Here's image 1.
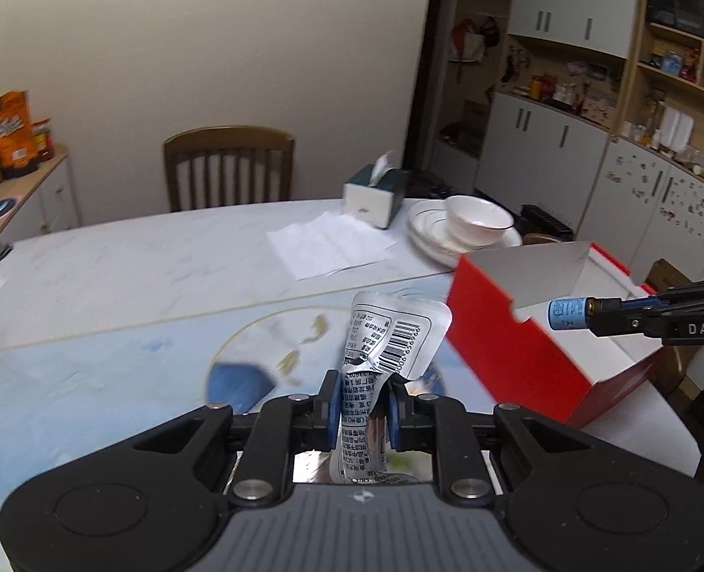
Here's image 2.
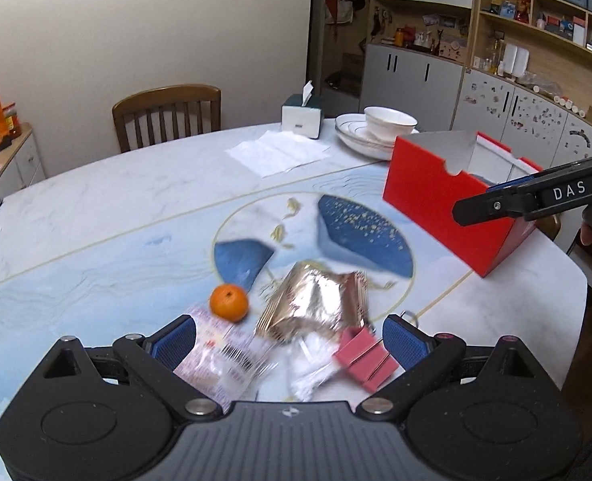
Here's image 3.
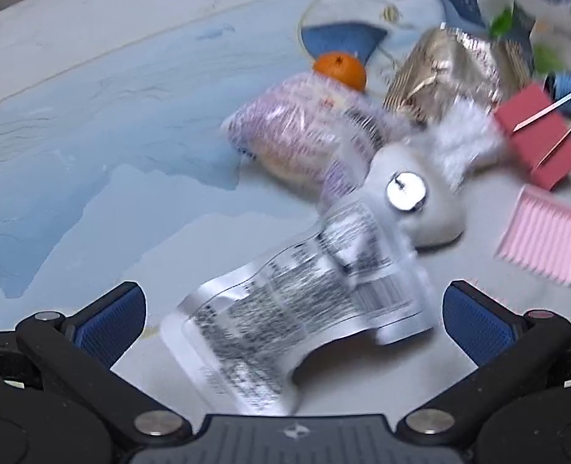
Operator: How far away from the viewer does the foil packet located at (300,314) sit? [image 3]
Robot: 17.5 centimetres.
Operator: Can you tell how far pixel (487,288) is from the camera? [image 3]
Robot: 19.9 centimetres.
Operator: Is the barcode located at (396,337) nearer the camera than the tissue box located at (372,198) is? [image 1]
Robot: Yes.
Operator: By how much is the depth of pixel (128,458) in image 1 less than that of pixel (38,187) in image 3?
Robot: 22.0 centimetres.
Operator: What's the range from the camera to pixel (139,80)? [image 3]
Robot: 34.7 centimetres.
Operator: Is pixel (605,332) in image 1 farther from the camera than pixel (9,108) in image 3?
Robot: No.
